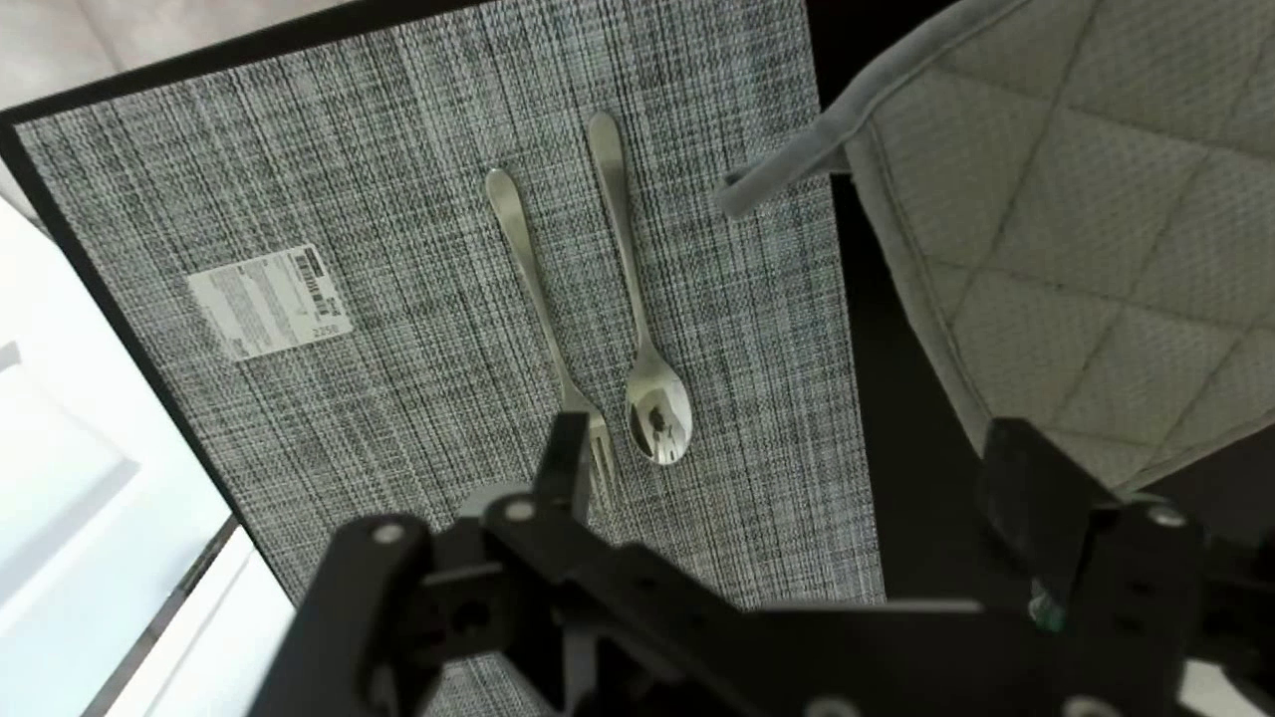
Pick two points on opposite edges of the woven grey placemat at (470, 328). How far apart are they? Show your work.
Physical size ~ 32.8 cm
Endpoints: (158, 368), (841, 281)
Apparent size = sqrt((841 - 158)**2 + (368 - 281)**2) = 689 px
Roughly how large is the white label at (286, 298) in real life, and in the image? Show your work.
Physical size ~ 6.1 cm
Endpoints: (208, 320), (334, 286)
Apparent size = sqrt((334 - 208)**2 + (320 - 286)**2) = 131 px
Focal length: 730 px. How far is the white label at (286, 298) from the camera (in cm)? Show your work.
Distance from the camera = focal length * physical size / apparent size = 730 * 6.1 / 131 = 34.0 cm
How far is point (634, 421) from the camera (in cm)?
37.1
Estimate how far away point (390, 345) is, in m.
0.349
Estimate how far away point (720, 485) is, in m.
0.399
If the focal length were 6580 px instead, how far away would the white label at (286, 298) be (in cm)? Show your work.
Distance from the camera = focal length * physical size / apparent size = 6580 * 6.1 / 131 = 306.4 cm
